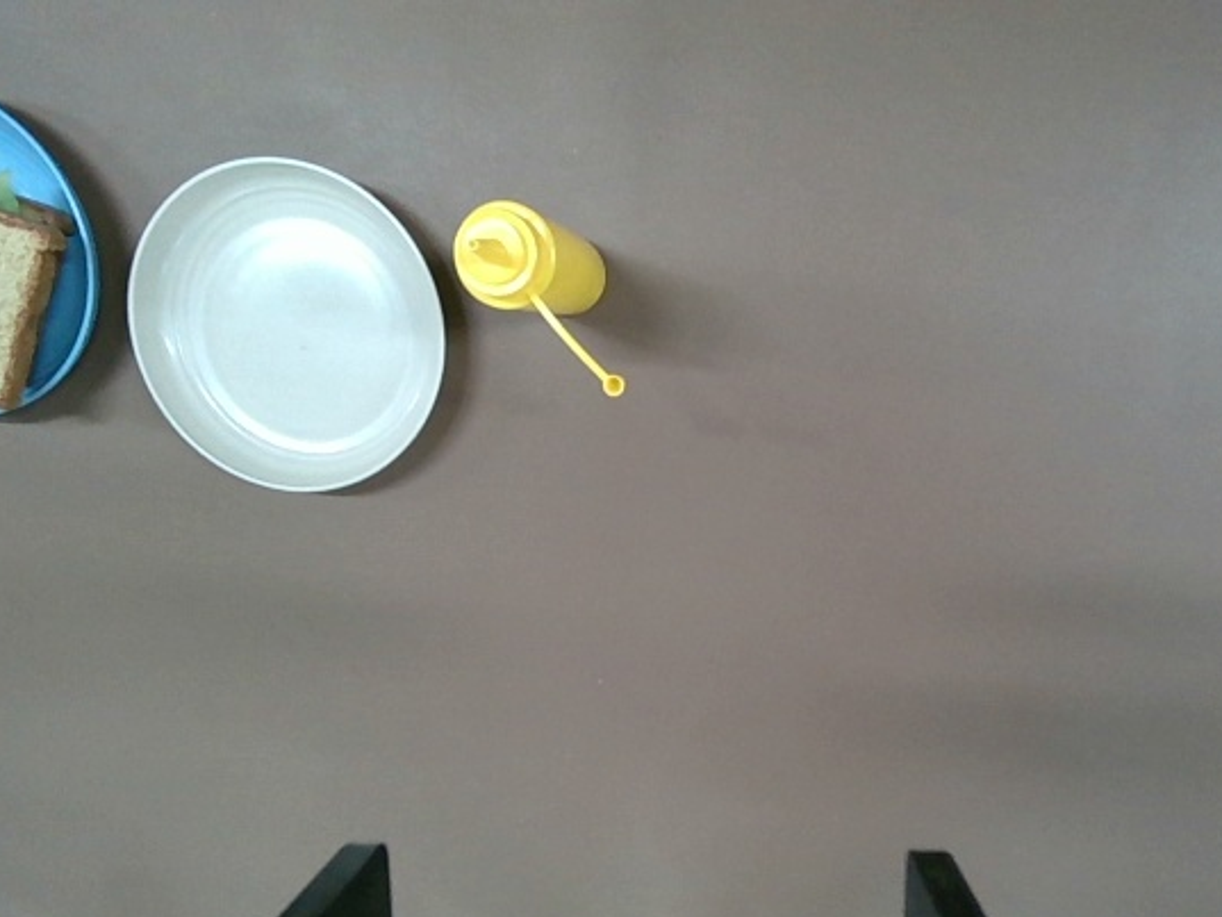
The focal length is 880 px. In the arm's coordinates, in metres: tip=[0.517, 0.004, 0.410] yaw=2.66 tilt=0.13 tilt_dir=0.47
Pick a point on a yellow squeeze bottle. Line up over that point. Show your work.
Yellow squeeze bottle: pixel (517, 260)
Where the gripper would land: (736, 504)
Error right in the image ≈ -0.092 m
Error up in the image ≈ 0.136 m
Image right, in the arm's axes = (cos(yaw), sin(yaw)) = (cos(2.66), sin(2.66)) = (-0.886, 0.463)
Image up, in the arm's axes = (-sin(yaw), cos(yaw)) = (-0.463, -0.886)
Move = error right * image right + error up * image up = -0.092 * (-0.886, 0.463) + 0.136 * (-0.463, -0.886) = (0.019, -0.163) m
Target = tip + move = (0.517, 0.004) + (0.019, -0.163) = (0.536, -0.159) m
Length of the move = sqrt(0.019^2 + (-0.163)^2) = 0.164 m
Lined up before moving (within 0.02 m)? 0.164 >= 0.02, so no
